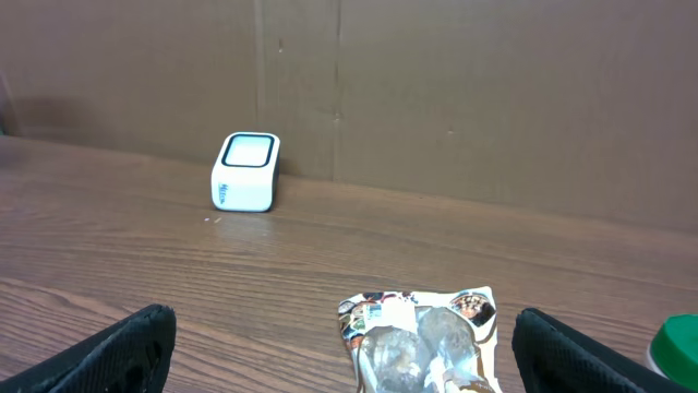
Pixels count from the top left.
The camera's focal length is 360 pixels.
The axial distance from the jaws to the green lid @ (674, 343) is 103mm.
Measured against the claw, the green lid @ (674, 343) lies right.
